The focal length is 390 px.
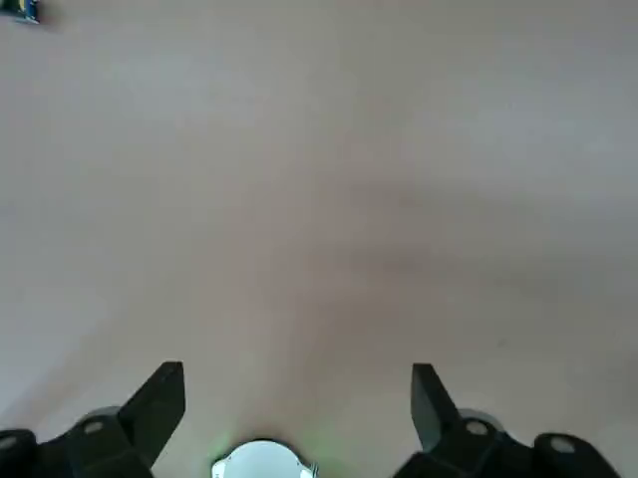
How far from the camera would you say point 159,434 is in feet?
0.399

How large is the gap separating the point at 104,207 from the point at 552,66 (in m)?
0.695

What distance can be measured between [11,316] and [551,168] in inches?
35.33

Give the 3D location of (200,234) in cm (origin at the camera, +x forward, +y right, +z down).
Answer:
(60.4, -18.7, -1.6)

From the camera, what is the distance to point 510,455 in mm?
93

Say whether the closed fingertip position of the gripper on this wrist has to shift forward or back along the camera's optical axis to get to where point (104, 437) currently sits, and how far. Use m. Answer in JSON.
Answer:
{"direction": "back", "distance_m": 0.063}

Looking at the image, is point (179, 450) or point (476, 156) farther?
point (179, 450)

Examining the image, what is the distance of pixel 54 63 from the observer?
53.1 centimetres

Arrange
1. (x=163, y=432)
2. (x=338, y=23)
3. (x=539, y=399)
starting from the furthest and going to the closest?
(x=539, y=399) → (x=338, y=23) → (x=163, y=432)

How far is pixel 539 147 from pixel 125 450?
0.653 metres

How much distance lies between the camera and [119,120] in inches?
21.80

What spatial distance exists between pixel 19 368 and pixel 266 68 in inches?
25.57

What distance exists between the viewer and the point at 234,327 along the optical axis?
0.649 m

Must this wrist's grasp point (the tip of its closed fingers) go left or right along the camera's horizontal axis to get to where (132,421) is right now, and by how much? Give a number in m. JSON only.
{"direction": "left", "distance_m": 0.044}

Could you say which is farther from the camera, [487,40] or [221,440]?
[221,440]

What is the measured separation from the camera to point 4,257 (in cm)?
60.3

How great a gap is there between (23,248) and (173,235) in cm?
23.8

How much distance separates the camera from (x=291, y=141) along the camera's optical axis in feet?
1.868

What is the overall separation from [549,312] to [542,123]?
0.316 metres

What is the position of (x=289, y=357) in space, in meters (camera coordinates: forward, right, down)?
(0.668, -0.054, 0.194)

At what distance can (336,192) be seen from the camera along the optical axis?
59.2cm

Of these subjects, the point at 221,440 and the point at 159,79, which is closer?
the point at 159,79

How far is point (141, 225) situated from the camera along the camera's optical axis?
0.597 m

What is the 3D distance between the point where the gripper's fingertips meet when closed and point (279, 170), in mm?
457

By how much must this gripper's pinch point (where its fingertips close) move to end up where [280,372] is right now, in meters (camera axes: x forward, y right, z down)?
(0.520, -0.062, 0.174)

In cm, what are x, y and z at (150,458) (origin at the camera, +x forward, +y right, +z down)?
(11.1, -5.0, 6.2)

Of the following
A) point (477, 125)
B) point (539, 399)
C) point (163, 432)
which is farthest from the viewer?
point (539, 399)
